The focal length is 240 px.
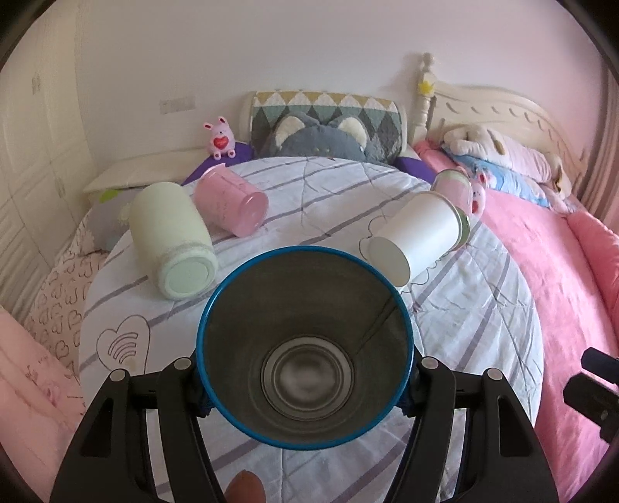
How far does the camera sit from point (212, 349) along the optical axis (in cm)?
7.6

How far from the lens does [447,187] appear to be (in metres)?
0.243

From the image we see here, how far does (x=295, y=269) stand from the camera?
3.59 inches

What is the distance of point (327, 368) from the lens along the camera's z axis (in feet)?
0.364

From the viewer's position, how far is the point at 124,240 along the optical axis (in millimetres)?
252

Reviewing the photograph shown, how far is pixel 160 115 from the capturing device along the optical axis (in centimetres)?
104.3

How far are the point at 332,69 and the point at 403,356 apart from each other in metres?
1.209

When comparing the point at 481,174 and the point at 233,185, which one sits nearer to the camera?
the point at 233,185

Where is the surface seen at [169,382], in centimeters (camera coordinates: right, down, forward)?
(-4.5, 4.2, 6.2)

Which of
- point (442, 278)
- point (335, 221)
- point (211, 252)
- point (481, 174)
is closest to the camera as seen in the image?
point (211, 252)

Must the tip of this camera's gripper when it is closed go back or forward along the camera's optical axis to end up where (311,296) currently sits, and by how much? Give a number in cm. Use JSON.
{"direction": "back", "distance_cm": 3.1}

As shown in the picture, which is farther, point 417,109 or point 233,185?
point 417,109

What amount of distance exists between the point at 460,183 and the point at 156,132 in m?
1.549

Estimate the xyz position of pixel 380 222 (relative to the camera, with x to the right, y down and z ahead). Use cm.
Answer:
(9.5, -4.1, 28.5)

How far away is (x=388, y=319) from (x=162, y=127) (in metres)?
1.557

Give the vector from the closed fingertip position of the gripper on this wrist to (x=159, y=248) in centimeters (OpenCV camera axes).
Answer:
(-11.2, -4.0, 3.1)

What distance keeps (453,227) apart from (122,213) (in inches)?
43.77

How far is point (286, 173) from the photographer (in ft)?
1.227

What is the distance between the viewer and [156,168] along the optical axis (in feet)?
3.426

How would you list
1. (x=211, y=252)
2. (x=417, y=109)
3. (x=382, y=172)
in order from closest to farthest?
(x=211, y=252), (x=382, y=172), (x=417, y=109)

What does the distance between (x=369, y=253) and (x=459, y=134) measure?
113.0 centimetres

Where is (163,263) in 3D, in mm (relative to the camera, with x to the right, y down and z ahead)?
(-105, 6, 157)

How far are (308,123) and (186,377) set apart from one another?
3.075ft

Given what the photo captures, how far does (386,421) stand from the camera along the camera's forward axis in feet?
0.409

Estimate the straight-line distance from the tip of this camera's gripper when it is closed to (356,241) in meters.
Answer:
0.150

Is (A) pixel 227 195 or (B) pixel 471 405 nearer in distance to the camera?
(B) pixel 471 405

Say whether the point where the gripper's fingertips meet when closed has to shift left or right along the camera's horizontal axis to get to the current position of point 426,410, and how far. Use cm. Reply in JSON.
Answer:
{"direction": "right", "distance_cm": 3.6}
